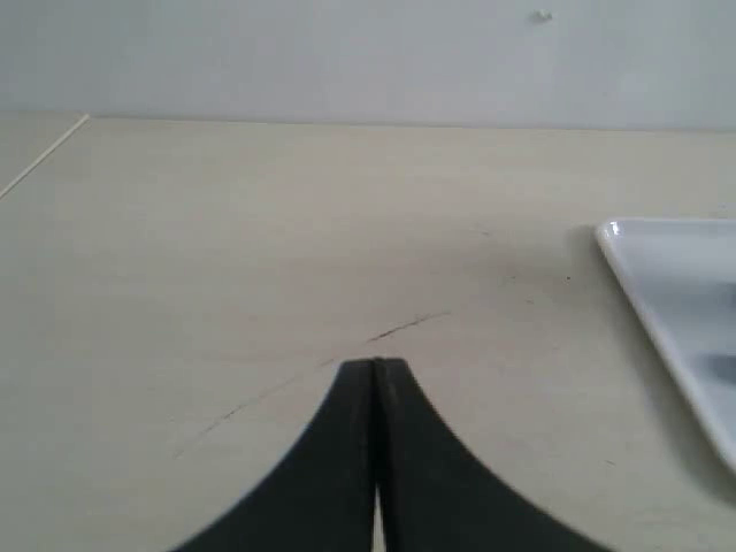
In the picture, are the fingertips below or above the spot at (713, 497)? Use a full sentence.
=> The fingertips appear above the spot at (713, 497) in the picture.
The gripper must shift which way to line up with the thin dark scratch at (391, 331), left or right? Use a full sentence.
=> In the photo, the thin dark scratch at (391, 331) is found to the right of the gripper.
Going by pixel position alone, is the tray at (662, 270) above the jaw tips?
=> Yes.
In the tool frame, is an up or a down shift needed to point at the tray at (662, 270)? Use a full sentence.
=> In the gripper frame, the vertical direction toward the tray at (662, 270) is down.
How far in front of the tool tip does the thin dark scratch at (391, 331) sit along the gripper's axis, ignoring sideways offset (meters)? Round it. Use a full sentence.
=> To be level with the thin dark scratch at (391, 331), the gripper must still advance 0.24 meters.
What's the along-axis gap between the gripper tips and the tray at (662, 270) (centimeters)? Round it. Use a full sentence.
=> Along where the gripper points, the separation between its tips and the tray at (662, 270) is 31 centimeters.
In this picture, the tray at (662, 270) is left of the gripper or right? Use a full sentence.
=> In the photo, the tray at (662, 270) is found to the right of the gripper.
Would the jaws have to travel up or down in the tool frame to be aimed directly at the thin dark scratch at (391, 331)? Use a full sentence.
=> In the end effector's frame, the vertical direction toward the thin dark scratch at (391, 331) is down.
